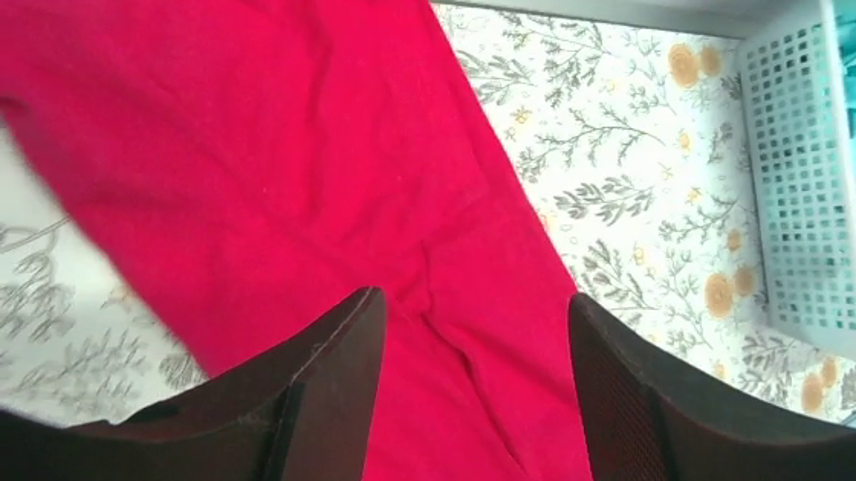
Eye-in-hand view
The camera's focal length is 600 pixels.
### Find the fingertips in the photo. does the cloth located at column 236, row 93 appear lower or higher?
higher

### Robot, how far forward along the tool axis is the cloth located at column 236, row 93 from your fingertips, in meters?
0.163 meters

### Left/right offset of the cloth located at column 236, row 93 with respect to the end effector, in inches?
4.8 inches left

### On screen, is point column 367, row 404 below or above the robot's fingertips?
below

